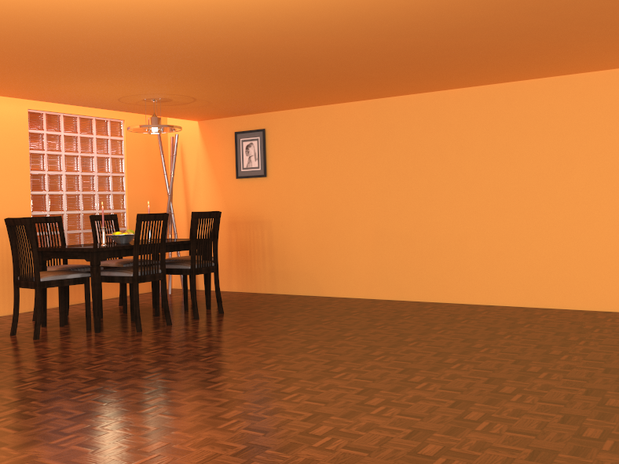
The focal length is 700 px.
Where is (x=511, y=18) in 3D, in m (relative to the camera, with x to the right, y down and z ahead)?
(1.00, -1.06, 3.45)

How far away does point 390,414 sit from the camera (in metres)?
2.71

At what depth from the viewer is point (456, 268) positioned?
5.62 m

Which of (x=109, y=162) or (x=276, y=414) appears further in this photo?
(x=109, y=162)

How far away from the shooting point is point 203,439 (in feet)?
8.13

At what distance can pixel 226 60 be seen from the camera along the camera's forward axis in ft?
13.8

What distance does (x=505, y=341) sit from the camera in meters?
4.05

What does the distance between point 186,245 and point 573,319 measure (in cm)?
287

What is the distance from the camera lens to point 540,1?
3164mm

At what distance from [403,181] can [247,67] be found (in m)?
1.93

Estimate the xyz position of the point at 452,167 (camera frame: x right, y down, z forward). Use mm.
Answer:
(1141, -517, 5591)

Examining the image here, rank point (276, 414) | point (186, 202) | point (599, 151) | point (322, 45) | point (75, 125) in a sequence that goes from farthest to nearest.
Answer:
point (186, 202) > point (75, 125) > point (599, 151) > point (322, 45) > point (276, 414)

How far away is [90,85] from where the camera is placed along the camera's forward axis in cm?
487

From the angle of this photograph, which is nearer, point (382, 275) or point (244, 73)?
point (244, 73)

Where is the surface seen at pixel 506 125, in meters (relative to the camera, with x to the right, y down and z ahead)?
(1.50, -0.82, 5.34)

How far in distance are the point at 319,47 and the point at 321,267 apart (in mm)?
2737

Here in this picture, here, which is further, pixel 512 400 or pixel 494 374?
pixel 494 374

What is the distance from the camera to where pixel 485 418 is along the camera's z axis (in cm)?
264

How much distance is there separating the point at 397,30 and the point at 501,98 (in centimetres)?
203

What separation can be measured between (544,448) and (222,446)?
1.07 meters

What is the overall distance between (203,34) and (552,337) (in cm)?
263

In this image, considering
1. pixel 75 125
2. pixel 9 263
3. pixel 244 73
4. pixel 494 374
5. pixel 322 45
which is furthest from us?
pixel 75 125

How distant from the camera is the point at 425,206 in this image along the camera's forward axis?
573cm
